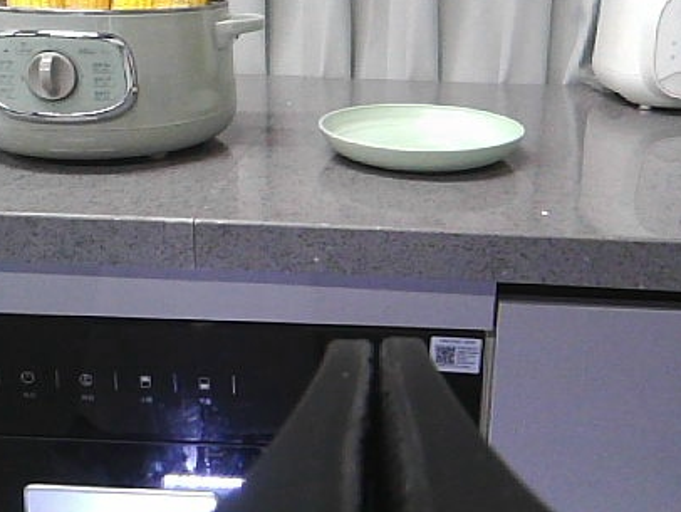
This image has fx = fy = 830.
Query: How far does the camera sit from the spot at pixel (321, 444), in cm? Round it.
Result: 9 cm
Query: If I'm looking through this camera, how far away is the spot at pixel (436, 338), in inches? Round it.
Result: 25 in
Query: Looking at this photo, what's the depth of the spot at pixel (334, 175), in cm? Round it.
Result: 73 cm
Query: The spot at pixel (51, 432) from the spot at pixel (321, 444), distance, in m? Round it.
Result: 0.66 m
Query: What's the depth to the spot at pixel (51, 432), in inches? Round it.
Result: 27 in
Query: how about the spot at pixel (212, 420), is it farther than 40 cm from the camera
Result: yes
